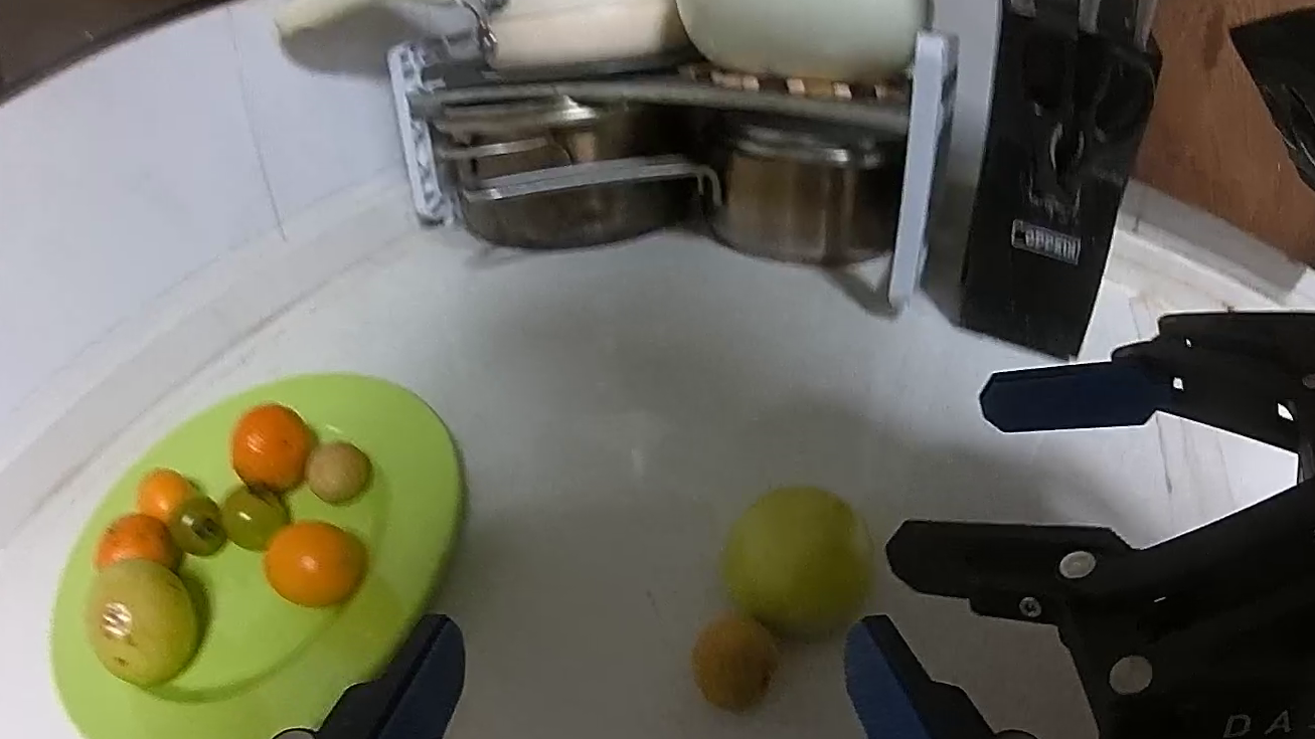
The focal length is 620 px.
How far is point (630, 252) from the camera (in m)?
0.42
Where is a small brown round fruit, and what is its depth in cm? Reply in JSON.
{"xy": [736, 651], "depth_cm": 17.2}
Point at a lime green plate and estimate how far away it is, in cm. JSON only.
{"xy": [272, 665], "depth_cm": 18.5}
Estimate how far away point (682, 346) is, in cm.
32.9
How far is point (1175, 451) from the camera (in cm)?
25.2
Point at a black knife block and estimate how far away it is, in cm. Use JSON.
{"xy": [1072, 98], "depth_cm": 21.2}
